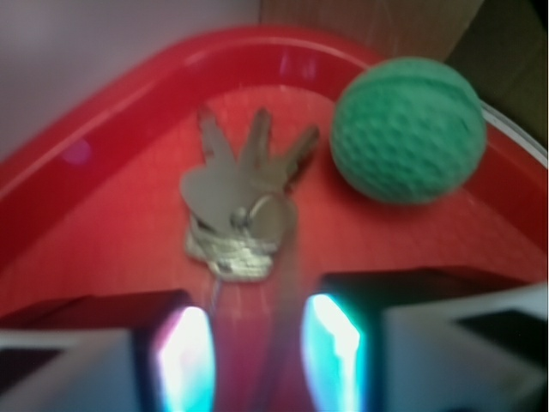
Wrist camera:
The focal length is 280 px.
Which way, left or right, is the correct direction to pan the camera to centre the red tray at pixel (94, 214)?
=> left
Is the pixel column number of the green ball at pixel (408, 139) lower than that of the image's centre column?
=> no
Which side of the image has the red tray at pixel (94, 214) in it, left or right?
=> left
